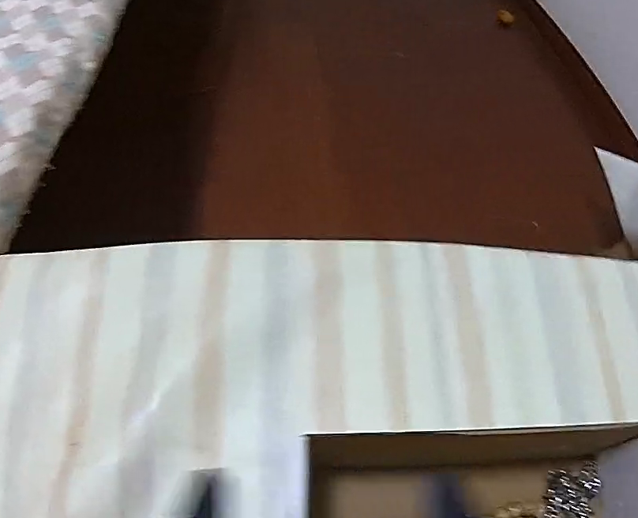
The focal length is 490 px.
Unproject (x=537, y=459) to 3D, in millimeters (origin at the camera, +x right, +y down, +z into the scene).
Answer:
(117, 102, 222)

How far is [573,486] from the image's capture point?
0.715ft

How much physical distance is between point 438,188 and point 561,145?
389 millimetres

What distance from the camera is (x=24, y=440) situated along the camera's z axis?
22.5 cm

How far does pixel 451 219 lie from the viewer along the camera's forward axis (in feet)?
2.939

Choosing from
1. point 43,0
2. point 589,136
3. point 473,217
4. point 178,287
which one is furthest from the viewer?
point 589,136

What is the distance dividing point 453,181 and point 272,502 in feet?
2.756

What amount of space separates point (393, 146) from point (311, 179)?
200mm

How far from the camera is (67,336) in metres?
0.261

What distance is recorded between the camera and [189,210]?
0.883 meters

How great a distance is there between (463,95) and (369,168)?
0.382 m

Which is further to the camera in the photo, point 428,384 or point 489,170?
point 489,170

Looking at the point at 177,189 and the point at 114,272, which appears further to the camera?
the point at 177,189

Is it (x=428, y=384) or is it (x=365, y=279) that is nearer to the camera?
(x=428, y=384)

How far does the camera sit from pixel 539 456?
21.4 cm

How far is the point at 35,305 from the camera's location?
0.892 feet

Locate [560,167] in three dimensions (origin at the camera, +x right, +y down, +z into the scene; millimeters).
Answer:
(547, -232, 1010)

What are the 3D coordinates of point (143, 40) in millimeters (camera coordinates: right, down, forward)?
(-490, -644, 1228)

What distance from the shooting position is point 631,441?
0.198 meters

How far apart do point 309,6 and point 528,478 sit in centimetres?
143.5

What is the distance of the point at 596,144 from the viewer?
3.526ft

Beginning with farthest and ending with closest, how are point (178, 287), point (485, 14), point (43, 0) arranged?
1. point (485, 14)
2. point (43, 0)
3. point (178, 287)

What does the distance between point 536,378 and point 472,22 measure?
1.419 meters
